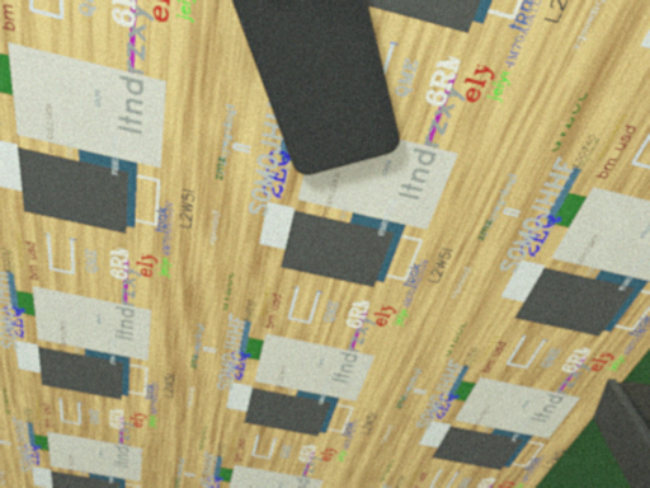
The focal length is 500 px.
Q1. If you measured straight from pixel (211,266) to the phone seen at (321,79) with a ruler, what would you get? A rough figure will do.
A1. 6 in

Q2. Roughly how much farther back than pixel (62,20) is pixel (290,367)? A rough figure will do.
A2. 6 in

Q3. Which is nearer in depth, pixel (337,413) or the phone seen at (321,79)?
A3. the phone seen at (321,79)

Q4. Given 10 in, is pixel (211,266) nearer the camera than that? True or false?
A4. false

Q5. I'd like to know how much farther pixel (189,240) is than pixel (368,42) from where the camera is. A rough figure will do.
A5. 3 in

Q6. What's the range from the camera to pixel (84,135)? A rough figure will do.
A6. 13 in

Q7. What distance is there between pixel (189,240) and pixel (62,20)? A rough figure will do.
A7. 6 in

